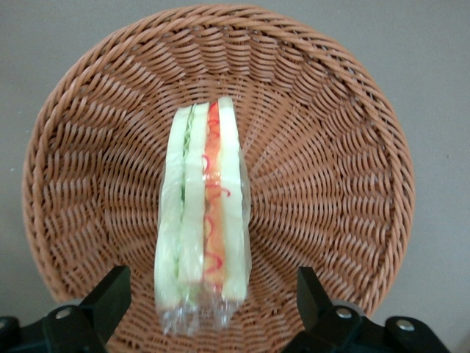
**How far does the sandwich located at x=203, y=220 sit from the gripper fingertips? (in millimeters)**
Around 31 mm to the sandwich located at x=203, y=220.

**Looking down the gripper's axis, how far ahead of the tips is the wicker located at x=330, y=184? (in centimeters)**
Estimated 9.6 cm.

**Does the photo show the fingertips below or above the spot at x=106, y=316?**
In the photo, the fingertips are above the spot at x=106, y=316.

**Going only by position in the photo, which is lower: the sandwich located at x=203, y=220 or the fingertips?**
The fingertips are lower in the photo.

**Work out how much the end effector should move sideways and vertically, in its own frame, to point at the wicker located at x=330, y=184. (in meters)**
The gripper should go 0.096 m to the right and 0.034 m up.

